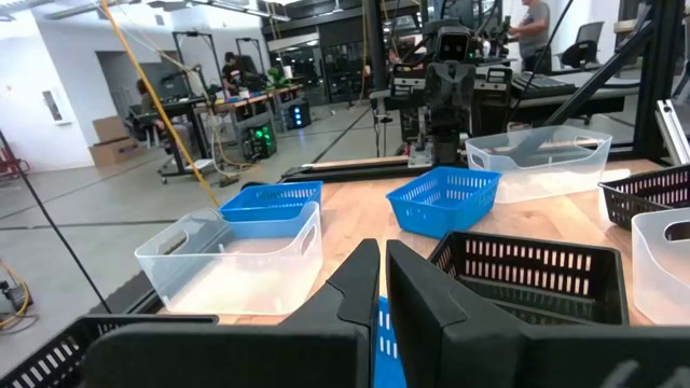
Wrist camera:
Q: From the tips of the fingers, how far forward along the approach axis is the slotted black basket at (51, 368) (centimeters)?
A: Around 13.8 cm
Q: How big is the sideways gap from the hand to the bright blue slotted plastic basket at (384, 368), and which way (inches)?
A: 0.7 in to the right
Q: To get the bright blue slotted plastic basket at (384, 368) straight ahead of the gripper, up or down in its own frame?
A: Down
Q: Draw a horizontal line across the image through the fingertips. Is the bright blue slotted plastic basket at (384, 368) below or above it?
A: Below
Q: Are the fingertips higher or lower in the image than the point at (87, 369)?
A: Higher
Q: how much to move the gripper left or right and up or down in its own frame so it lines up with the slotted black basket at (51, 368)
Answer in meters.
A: 0.272 m to the left and 0.191 m down
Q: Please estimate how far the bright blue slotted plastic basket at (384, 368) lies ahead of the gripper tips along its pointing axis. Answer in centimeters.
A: Around 11.6 cm
